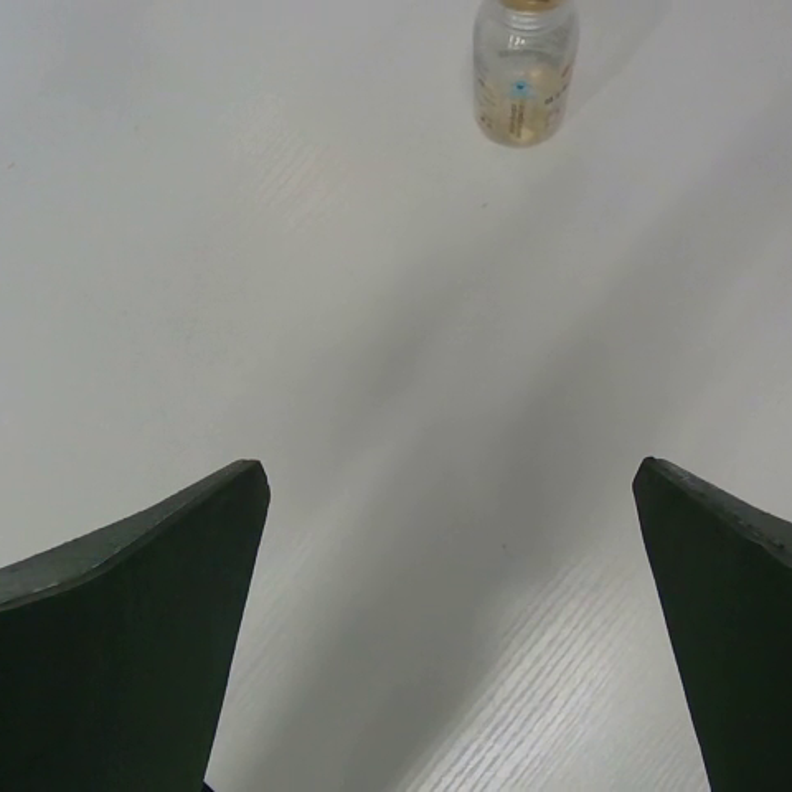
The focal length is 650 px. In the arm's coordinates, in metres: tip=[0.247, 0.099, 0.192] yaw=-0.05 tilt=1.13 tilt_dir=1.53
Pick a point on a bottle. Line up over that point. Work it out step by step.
Bottle: pixel (525, 40)
Going straight down, the gripper lands at: (463, 519)
Error right in the picture ≈ 0.032 m
Error up in the picture ≈ 0.206 m
Picture right, in the arm's axes = (cos(yaw), sin(yaw)) = (cos(-0.05), sin(-0.05)) = (0.999, -0.050)
Picture up, in the arm's axes = (-sin(yaw), cos(yaw)) = (0.050, 0.999)
Move = error right · picture right + error up · picture up = 0.032 · (0.999, -0.050) + 0.206 · (0.050, 0.999) = (0.042, 0.204) m
Goal = tip + move = (0.247, 0.099) + (0.042, 0.204) = (0.289, 0.303) m
Distance to move = √(0.042² + 0.204²) = 0.208 m
Already lined up (within 0.02 m)? 0.208 ≥ 0.02, so no
